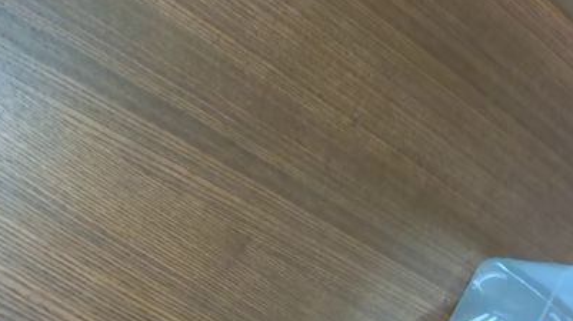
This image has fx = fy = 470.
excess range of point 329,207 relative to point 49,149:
6.1 centimeters.
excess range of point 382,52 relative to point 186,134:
5.4 centimeters.
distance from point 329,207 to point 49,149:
17.3 centimeters.
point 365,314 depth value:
31.0 centimeters.
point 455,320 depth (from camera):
33.5 centimeters.
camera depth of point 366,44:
32.2 centimeters.
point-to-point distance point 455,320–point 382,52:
19.4 centimeters.
